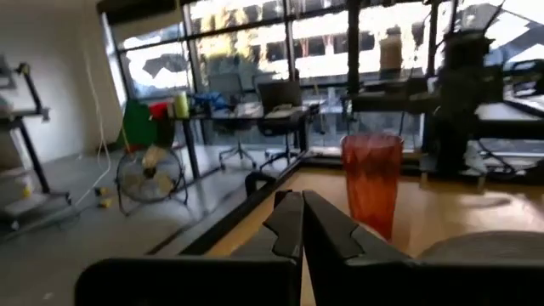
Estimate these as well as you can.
Which one is more distant from the lens: point (250, 140) or point (341, 41)? Reply in plain English.
I think point (250, 140).

how far past point (280, 68) is point (93, 47), depth-wise
Use metres. Reply in plain English.
by 0.70 metres

how far past point (23, 68) is point (15, 48), depth-wise
Use metres. Reply in plain English.
My estimate is 1.28 metres.

